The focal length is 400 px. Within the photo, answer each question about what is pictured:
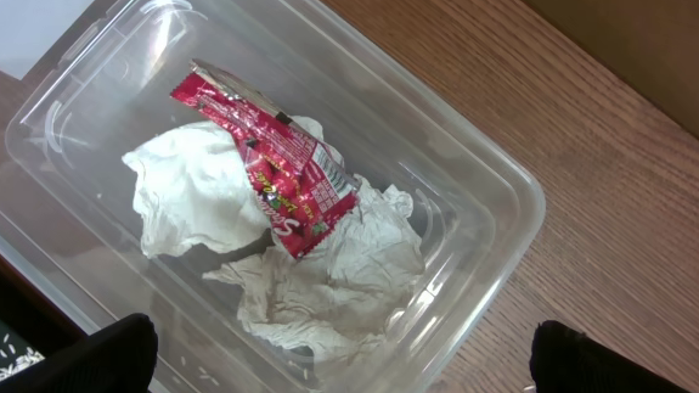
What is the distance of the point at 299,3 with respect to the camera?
0.652 ft

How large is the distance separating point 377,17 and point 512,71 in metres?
0.111

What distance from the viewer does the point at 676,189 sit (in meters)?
0.291

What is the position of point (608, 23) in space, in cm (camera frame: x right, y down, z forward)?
(17.9, -11.9, 27.3)

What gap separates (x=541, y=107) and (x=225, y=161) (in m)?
0.234

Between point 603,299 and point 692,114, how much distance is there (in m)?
0.147

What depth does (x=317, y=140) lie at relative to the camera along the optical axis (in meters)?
0.246

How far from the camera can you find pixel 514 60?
301 millimetres

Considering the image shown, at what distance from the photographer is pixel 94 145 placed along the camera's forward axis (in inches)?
11.42

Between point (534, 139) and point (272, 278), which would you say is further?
point (534, 139)

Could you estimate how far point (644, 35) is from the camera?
0.259 m

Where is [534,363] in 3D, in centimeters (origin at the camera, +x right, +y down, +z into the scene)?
(4.5, 4.1, 9.6)

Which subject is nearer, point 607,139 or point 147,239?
point 147,239

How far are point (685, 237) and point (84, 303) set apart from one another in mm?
435

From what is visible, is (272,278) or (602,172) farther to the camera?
(602,172)

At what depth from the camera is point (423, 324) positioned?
0.278 metres

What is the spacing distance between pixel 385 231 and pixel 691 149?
240 mm

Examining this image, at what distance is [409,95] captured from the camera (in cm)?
19.7

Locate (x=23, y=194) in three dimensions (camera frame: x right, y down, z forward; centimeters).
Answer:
(-24.0, -0.2, 28.5)

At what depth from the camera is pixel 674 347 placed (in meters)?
0.279

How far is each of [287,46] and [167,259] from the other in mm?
178
